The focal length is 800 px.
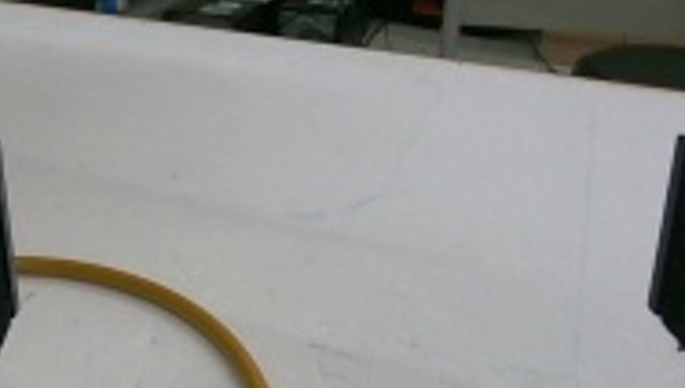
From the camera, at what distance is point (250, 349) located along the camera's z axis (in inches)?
8.37

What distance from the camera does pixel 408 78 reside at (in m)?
0.423

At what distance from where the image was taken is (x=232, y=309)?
22.8 centimetres

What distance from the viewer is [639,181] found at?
0.324 metres

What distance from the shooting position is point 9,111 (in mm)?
352

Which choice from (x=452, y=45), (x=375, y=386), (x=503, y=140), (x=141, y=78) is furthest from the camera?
(x=452, y=45)

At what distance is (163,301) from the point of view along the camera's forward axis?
225 mm

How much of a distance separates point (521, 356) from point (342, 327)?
0.157 ft

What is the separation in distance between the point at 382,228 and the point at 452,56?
1697mm

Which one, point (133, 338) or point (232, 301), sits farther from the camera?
point (232, 301)

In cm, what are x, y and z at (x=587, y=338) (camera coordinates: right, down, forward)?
(6.6, 3.9, 22.9)

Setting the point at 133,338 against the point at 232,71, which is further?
the point at 232,71

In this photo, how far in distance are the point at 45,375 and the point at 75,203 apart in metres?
0.094

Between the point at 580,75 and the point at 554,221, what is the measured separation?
98.6 cm

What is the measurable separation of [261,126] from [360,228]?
0.098m

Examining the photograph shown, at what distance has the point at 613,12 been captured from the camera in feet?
6.096

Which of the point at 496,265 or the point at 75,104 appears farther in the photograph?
the point at 75,104

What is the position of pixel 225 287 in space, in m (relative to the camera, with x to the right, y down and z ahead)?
(-0.036, 0.028, 0.238)

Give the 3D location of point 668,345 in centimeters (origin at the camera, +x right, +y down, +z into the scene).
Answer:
(8.7, 4.1, 22.8)

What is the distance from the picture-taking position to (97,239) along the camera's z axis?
0.257 metres

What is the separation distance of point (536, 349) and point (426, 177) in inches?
4.15

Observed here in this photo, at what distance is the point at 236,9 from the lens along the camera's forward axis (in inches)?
65.25

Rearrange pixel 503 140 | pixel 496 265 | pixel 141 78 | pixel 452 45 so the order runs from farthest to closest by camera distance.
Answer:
pixel 452 45 → pixel 141 78 → pixel 503 140 → pixel 496 265
